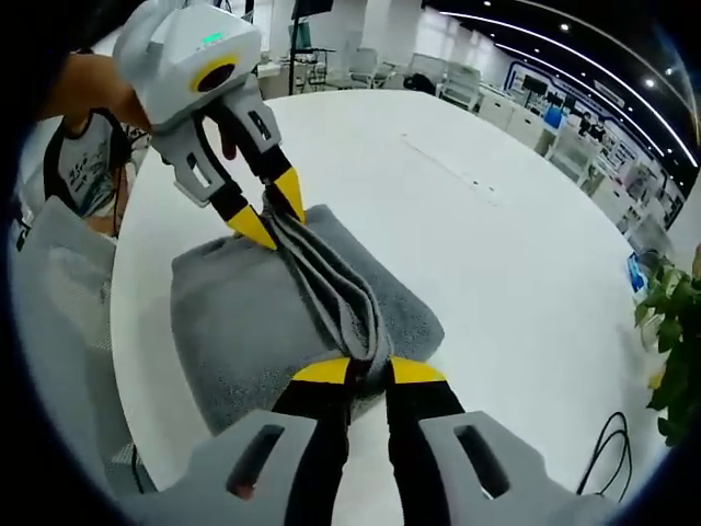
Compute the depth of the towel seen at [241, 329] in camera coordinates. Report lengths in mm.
about 137 millimetres
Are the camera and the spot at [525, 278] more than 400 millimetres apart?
no
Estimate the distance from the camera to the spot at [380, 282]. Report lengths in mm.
about 180 millimetres
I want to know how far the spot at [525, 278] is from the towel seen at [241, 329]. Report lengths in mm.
about 314 millimetres
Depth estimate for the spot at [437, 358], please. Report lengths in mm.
about 182 millimetres
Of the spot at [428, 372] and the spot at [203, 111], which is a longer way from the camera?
the spot at [203, 111]
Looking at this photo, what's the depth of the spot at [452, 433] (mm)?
about 49 millimetres
